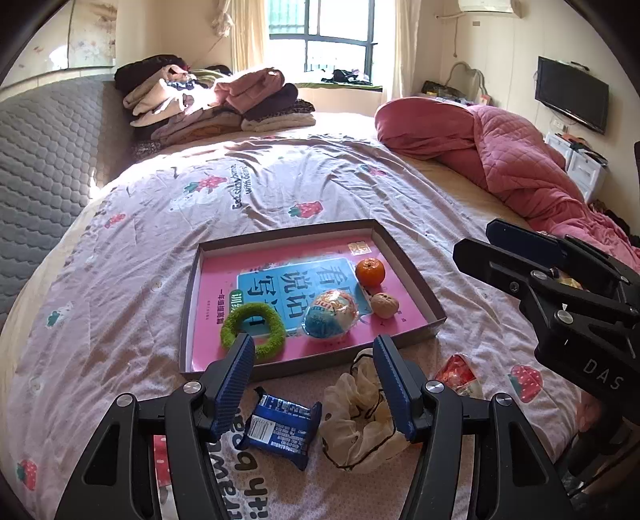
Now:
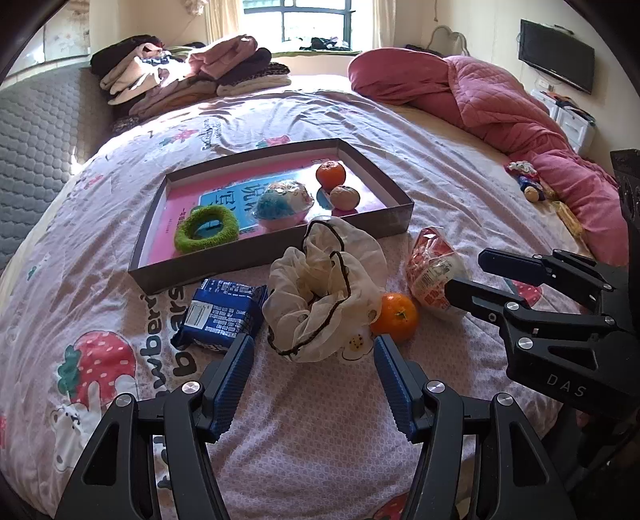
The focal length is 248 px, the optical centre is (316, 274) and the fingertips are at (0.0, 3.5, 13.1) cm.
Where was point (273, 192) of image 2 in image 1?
[324, 311]
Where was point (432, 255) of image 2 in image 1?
[458, 383]
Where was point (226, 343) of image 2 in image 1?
[290, 455]
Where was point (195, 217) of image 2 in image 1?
[239, 314]
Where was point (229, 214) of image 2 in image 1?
[275, 316]
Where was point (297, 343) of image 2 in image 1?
[352, 461]
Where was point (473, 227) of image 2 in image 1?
[492, 327]
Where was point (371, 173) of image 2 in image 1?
[407, 269]
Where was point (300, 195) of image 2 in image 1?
[348, 313]
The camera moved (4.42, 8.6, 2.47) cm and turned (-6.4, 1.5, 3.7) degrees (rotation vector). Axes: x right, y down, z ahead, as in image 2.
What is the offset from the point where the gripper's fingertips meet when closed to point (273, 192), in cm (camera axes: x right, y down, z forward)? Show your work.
Same point in image 1: (324, 311)
Lens distortion: small
Corrected for the turn = (324, 311) rotated by (6.4, -1.5, -3.7) degrees = (319, 283)
Parallax in y = 283 − 192 = 91 px
Pixels from centre = 283 − 274 = 9 px
Depth = (focal length × move down − pixels from centre × move ahead) / parallax = (248 × 8.6 − 9 × 2.47) / 91 = (2132.8 − 22.23) / 91 = 2110.57 / 91 = 23.2 cm
Right of the camera ≈ -4.3 cm
Down from the camera ≈ -8.1 cm
Offset = (right, down, depth) − fingertips = (-4.3, -8.1, 23.2) − (0.0, 3.5, 13.1) = (-4.3, -11.6, 10.1) cm
If I closed now, would that point be between the fingertips? no
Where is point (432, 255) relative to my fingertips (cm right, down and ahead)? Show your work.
Same point in image 1: (458, 383)
Lens distortion: too large to triangulate
Depth by eye ≈ 17.7 cm
Right of the camera ≈ 9.0 cm
Down from the camera ≈ -1.5 cm
Offset = (right, down, depth) − fingertips = (9.0, -1.5, 17.7) − (0.0, 3.5, 13.1) = (9.0, -5.0, 4.6) cm
If I closed now, would that point be between the fingertips? no
